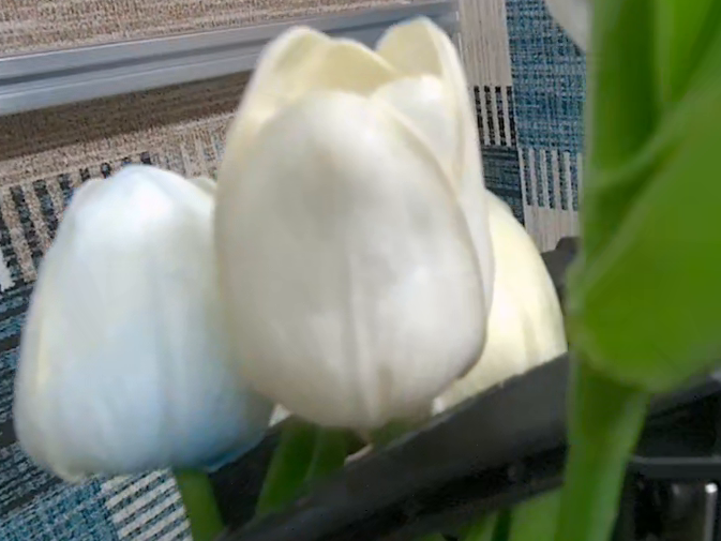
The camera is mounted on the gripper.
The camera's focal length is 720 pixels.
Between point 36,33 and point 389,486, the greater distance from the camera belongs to point 36,33.
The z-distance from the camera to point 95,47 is 20 inches.
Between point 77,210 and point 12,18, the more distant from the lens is point 12,18.
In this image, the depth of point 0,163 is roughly 22 inches.
